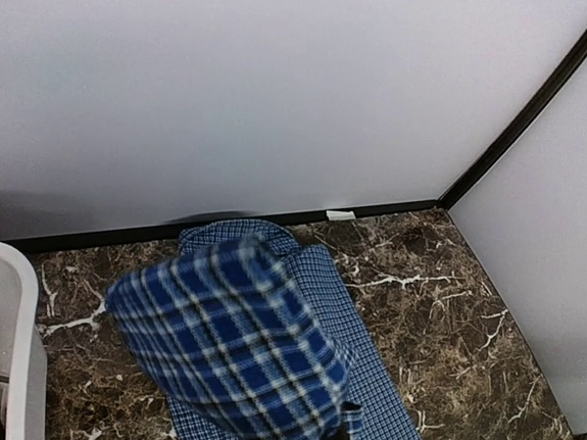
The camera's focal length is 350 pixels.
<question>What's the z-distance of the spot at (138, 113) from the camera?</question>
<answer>32cm.</answer>
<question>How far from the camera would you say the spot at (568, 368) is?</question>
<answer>59cm.</answer>
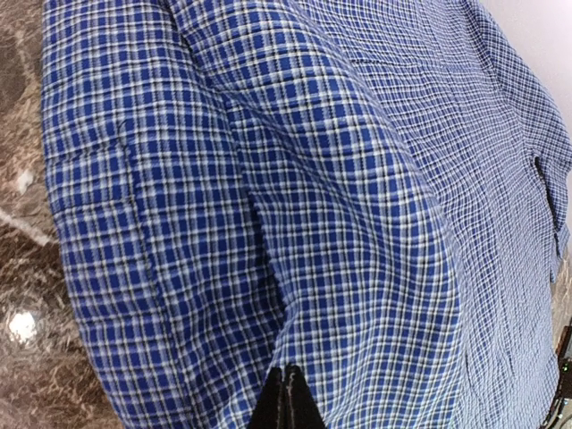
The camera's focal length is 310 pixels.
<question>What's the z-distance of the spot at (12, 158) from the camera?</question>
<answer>9cm.</answer>
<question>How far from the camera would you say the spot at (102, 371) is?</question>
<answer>8cm.</answer>
